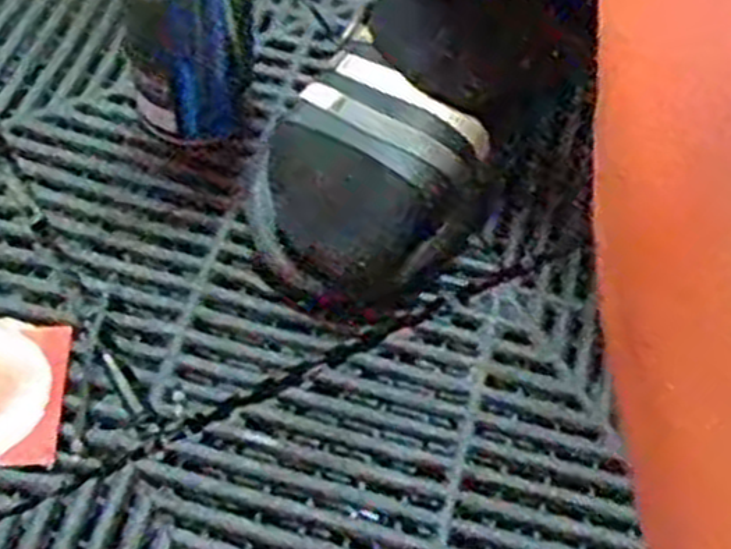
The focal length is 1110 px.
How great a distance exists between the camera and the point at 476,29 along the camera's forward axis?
554mm

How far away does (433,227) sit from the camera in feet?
1.81

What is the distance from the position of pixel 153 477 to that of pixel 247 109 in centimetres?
22.2

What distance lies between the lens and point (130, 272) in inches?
22.10

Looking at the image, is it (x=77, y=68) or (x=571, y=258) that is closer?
(x=571, y=258)

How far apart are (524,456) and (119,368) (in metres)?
0.20

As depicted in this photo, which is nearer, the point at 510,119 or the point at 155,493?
the point at 155,493

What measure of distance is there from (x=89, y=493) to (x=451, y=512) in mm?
162

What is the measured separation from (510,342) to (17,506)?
0.24 meters

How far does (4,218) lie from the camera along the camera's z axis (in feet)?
1.87

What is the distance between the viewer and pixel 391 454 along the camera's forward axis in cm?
51.8

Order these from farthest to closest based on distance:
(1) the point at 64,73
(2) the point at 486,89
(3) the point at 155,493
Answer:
(1) the point at 64,73 > (2) the point at 486,89 > (3) the point at 155,493

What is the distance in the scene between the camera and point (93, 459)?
0.50 meters

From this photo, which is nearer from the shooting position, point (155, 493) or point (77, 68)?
point (155, 493)

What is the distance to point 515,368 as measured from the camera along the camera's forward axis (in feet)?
1.79

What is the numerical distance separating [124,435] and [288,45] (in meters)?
0.26

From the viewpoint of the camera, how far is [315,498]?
0.51 m

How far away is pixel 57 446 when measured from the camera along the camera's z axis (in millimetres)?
504

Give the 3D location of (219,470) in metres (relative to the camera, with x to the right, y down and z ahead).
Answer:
(-0.067, 0.090, 0.508)

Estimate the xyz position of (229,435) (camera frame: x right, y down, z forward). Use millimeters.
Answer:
(-64, 75, 518)

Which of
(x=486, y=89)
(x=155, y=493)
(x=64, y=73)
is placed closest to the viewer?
(x=155, y=493)

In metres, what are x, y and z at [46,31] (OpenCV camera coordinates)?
(-0.186, -0.142, 0.648)

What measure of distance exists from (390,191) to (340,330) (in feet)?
0.24
